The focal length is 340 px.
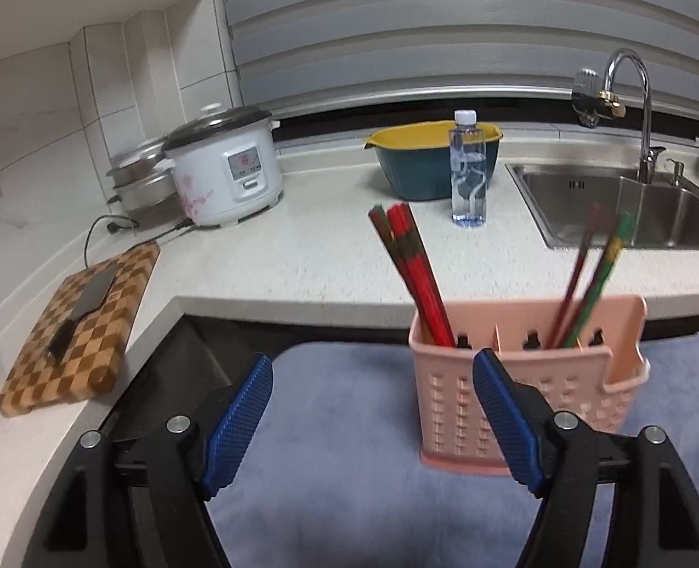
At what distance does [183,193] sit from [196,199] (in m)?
0.04

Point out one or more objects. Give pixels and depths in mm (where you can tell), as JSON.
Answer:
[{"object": "pink perforated utensil holder", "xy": [570, 379], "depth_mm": 177}, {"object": "green chopstick", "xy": [602, 276], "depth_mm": 190}, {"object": "water bottle", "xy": [469, 171]}, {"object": "sink", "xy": [638, 210], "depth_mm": 616}, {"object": "rice cooker", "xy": [227, 171], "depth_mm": 600}, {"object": "blue-grey towel", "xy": [348, 467], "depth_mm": 281}]

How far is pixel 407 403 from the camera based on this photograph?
1.088ft

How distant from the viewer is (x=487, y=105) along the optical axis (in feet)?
2.53

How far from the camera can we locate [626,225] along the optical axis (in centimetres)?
17.5

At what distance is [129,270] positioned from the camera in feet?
1.78

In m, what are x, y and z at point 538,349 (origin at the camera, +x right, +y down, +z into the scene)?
(0.150, 0.055, 0.237)

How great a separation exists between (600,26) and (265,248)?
39.35 inches

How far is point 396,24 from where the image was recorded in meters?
0.67

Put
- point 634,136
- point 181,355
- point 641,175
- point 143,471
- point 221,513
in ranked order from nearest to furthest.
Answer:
point 143,471 → point 221,513 → point 181,355 → point 641,175 → point 634,136

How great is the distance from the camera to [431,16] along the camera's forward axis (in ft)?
2.07

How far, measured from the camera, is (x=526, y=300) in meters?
0.23

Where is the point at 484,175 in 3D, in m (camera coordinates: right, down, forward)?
(0.204, -0.163, 0.463)

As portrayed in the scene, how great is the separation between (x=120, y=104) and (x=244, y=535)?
1.09 m

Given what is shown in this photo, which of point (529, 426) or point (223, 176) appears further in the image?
point (223, 176)

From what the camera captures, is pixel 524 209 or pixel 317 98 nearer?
pixel 524 209

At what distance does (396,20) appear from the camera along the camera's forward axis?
0.66 meters

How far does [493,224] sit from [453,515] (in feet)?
1.37
